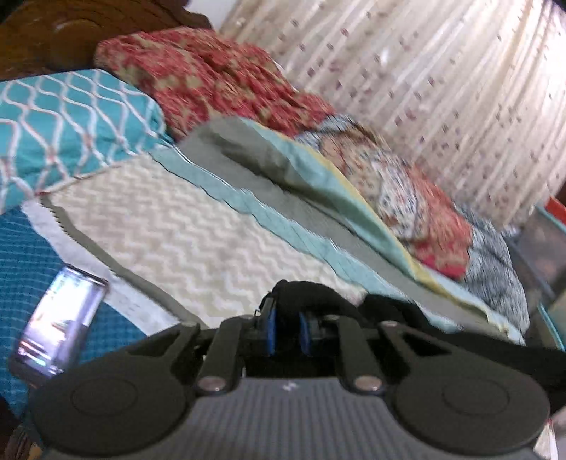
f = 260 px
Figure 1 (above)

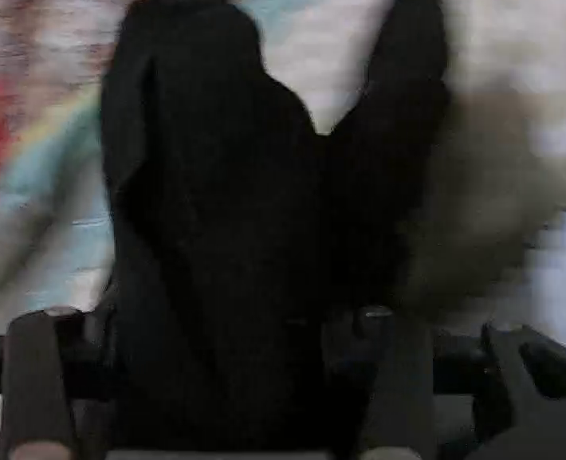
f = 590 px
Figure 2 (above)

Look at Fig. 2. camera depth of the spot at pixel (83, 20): 0.783 metres.
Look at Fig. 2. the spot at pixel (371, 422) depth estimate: 0.068 metres.
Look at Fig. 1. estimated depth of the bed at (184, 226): 0.413 metres.
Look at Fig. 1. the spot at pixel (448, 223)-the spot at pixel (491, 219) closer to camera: The spot at pixel (448, 223).
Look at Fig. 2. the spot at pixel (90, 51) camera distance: 0.794 metres.
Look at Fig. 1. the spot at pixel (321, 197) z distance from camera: 0.684 metres.
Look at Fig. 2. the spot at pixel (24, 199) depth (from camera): 0.975 metres.
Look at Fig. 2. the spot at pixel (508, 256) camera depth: 0.218 metres.
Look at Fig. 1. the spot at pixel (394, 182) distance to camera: 0.757 metres.
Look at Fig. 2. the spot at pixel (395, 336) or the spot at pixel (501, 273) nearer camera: The spot at pixel (395, 336).
